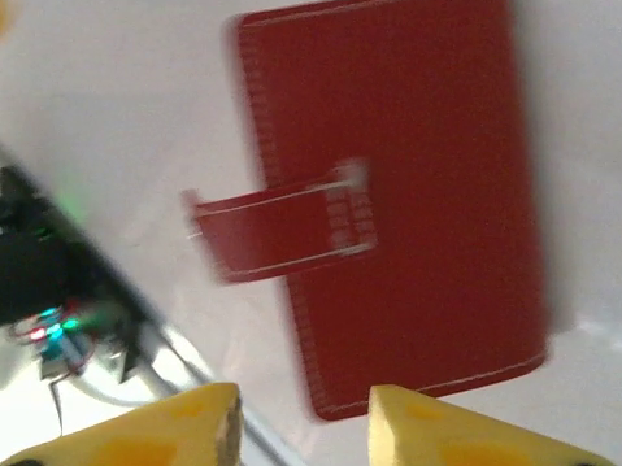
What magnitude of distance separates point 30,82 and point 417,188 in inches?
12.90

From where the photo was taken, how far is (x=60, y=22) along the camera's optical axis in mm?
304

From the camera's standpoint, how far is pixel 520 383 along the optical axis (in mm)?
164

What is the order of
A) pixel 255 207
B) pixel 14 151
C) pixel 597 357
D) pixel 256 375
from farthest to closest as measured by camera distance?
pixel 14 151 > pixel 256 375 > pixel 597 357 > pixel 255 207

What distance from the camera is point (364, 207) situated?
0.13m

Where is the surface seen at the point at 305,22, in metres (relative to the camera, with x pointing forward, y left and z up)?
(0.120, 0.001, 0.050)

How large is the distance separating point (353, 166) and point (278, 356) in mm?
140

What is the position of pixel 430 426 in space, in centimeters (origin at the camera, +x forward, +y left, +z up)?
(7.5, -1.7, -2.8)

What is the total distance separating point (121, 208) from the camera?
0.30m

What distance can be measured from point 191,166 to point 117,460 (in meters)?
0.19

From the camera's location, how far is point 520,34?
14.1cm

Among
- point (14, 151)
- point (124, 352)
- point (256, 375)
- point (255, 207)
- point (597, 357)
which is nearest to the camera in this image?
point (255, 207)

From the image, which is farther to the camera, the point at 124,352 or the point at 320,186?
the point at 124,352

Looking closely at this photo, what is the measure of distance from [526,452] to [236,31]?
0.10m

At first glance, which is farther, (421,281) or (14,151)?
(14,151)

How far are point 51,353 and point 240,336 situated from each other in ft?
0.65

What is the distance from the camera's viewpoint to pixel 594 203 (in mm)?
139

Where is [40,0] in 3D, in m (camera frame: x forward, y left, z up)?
(0.313, 0.171, 0.147)

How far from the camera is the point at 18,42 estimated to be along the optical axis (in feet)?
1.14

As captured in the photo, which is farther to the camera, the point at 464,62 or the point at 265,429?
the point at 265,429

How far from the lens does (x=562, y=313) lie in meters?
0.15

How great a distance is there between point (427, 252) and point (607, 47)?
0.07 metres

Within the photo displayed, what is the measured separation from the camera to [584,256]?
0.470 ft
